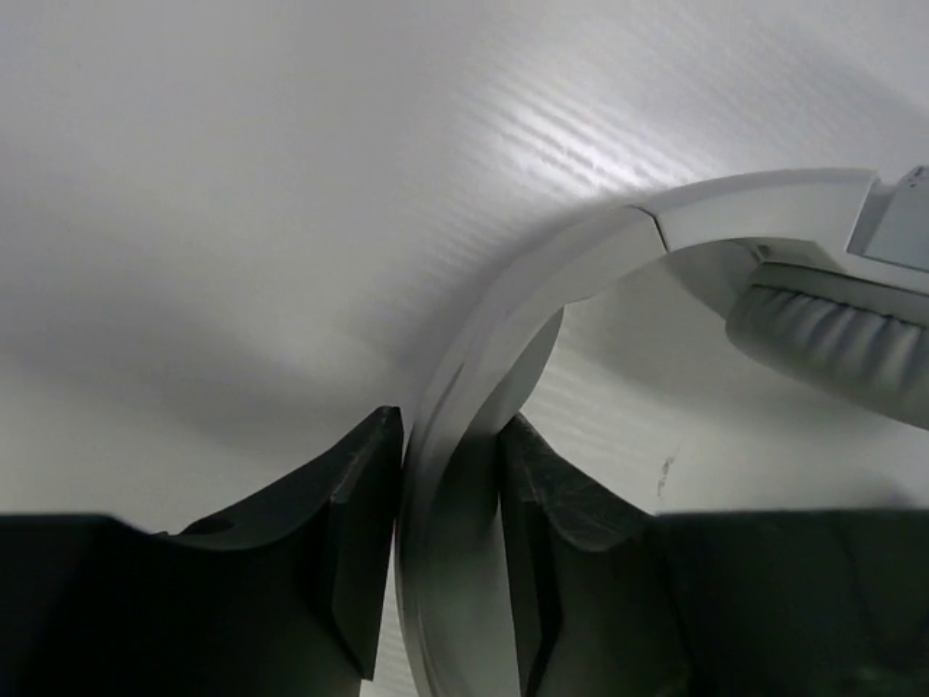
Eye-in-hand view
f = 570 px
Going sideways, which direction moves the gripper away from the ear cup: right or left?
Left
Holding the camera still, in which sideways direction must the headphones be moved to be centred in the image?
Left
